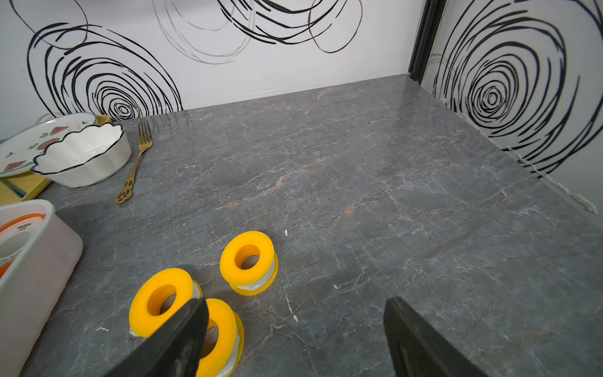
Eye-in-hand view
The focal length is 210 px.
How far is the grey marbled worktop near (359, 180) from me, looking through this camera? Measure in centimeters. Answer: approximately 31.0 cm
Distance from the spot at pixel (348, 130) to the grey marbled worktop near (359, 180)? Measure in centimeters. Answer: approximately 12.6 cm
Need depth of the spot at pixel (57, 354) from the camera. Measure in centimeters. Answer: approximately 20.2 cm
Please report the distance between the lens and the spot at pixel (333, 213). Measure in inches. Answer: approximately 10.9 in
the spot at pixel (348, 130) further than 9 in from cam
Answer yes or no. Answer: yes
